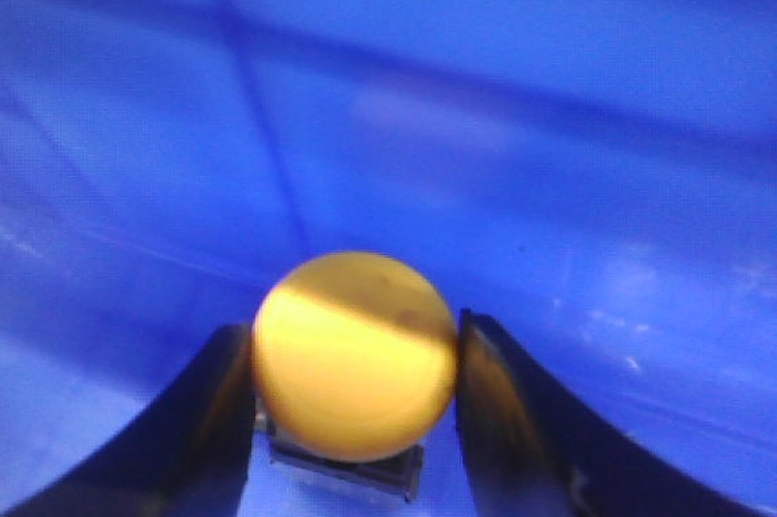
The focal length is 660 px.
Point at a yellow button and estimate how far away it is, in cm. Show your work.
Position in the image: (354, 347)
Opposite edges: (354, 251), (354, 462)
Span in the image = 462 - 251 = 211 px
True span ≈ 3.6 cm
Depth = focal length × true span / span in the image = 660 × 3.6 / 211 = 11.3 cm
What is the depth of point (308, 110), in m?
0.105
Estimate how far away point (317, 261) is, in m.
0.123
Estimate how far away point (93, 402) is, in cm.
19.5
